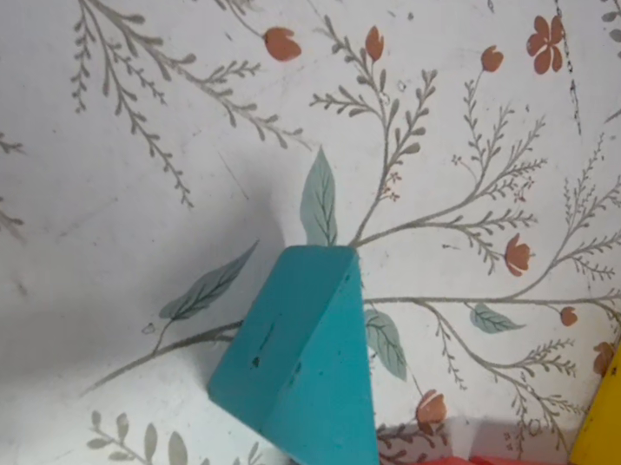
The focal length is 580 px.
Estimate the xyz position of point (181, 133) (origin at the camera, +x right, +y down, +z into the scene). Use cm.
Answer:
(-3.0, -2.0, 13.2)

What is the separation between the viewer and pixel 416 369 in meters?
0.168

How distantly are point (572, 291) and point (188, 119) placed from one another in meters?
0.139

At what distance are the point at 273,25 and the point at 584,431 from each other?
6.20 inches

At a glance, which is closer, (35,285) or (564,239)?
(35,285)

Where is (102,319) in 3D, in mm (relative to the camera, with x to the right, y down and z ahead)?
(-46, 18, 122)

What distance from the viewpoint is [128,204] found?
0.412ft

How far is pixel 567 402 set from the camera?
7.96 inches

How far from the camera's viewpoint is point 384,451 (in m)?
0.163

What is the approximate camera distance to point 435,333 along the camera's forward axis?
172mm

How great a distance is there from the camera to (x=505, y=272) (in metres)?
0.186

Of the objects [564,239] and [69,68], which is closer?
[69,68]

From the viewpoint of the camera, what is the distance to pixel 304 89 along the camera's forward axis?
0.149m

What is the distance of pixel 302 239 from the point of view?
148mm

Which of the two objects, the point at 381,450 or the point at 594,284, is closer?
the point at 381,450

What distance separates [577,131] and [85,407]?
6.59 inches

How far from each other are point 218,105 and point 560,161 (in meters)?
0.116

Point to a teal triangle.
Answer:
(291, 361)
